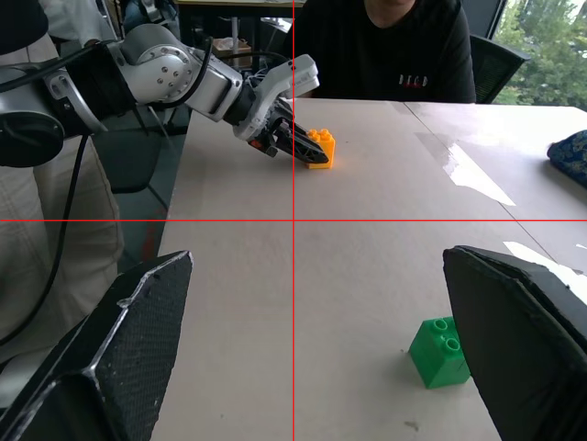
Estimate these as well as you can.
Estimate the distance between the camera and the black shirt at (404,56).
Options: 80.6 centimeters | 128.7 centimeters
80.6 centimeters
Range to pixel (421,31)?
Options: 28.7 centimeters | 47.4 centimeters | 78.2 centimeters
78.2 centimeters
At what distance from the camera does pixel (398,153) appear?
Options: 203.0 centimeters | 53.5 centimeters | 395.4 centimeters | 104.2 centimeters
53.5 centimeters
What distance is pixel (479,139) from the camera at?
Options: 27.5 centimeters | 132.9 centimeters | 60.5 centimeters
60.5 centimeters
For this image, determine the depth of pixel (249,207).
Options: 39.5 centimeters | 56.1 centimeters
39.5 centimeters
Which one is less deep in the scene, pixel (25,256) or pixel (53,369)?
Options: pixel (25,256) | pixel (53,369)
pixel (53,369)
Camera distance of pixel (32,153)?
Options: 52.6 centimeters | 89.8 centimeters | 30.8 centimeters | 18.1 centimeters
30.8 centimeters
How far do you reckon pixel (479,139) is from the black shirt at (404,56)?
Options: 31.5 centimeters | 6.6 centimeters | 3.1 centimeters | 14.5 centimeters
31.5 centimeters
